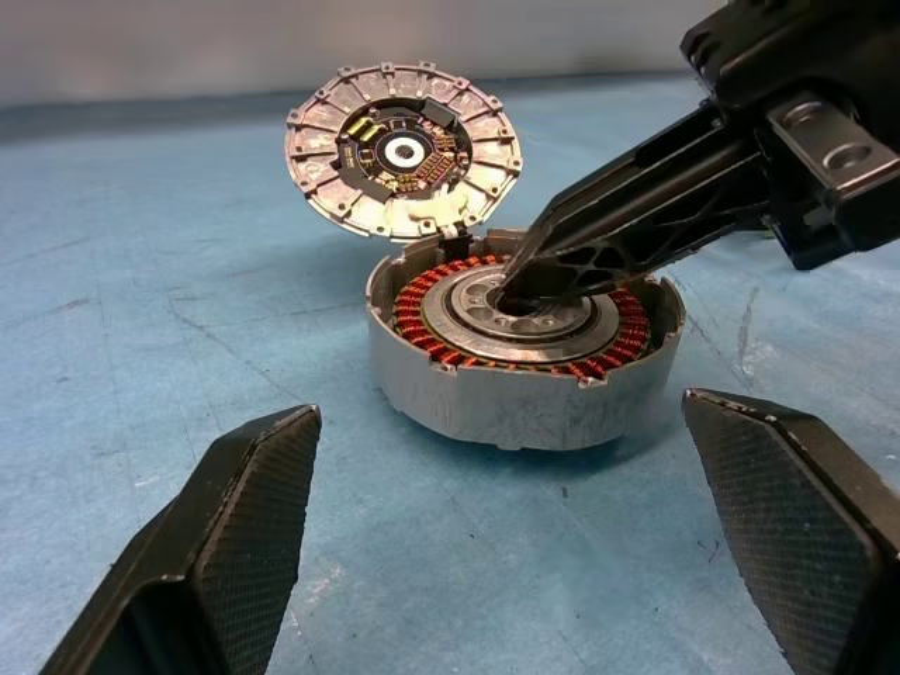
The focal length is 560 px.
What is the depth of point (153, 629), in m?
0.060
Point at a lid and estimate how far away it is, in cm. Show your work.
Position in the image: (401, 153)
Edges: (286, 156), (519, 148)
Apparent size = sqrt((519 - 286)^2 + (156 - 148)^2) = 233 px
Real size ≈ 8.9 cm
Depth = focal length * real size / apparent size = 560 * 8.9 / 233 = 21.4 cm
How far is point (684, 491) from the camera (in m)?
0.150
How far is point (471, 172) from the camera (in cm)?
21.4
